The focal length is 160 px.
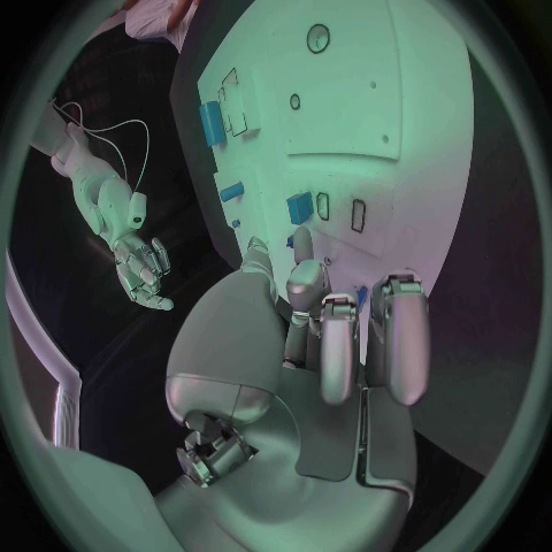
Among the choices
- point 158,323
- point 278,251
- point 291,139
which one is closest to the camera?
point 291,139

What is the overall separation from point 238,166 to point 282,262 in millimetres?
150

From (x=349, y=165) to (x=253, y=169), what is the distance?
0.142 meters

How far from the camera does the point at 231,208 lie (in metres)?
0.293

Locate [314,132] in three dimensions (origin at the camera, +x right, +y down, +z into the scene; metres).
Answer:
(0.030, -0.101, 0.112)

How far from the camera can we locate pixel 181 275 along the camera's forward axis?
87.4 cm

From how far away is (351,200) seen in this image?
120 millimetres

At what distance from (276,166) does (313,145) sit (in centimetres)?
6.5

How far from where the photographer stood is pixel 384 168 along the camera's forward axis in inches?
3.59

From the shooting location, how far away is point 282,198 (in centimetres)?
19.2

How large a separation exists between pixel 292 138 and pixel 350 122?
0.061 metres

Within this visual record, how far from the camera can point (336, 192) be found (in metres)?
0.127

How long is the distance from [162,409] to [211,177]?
687 millimetres

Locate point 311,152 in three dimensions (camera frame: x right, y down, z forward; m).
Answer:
(0.029, -0.092, 0.124)

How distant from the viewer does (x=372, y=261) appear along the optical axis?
0.449 ft

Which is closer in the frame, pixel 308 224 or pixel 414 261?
pixel 414 261

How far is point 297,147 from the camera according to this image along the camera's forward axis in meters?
0.132

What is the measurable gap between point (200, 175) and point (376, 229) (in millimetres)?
470

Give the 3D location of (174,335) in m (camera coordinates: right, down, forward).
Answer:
(-0.518, 0.227, 0.653)

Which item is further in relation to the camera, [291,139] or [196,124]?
[196,124]

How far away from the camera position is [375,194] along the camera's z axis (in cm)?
10.3

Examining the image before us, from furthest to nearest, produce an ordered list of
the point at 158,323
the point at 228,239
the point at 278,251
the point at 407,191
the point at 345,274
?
1. the point at 158,323
2. the point at 228,239
3. the point at 278,251
4. the point at 345,274
5. the point at 407,191

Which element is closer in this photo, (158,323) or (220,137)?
(220,137)
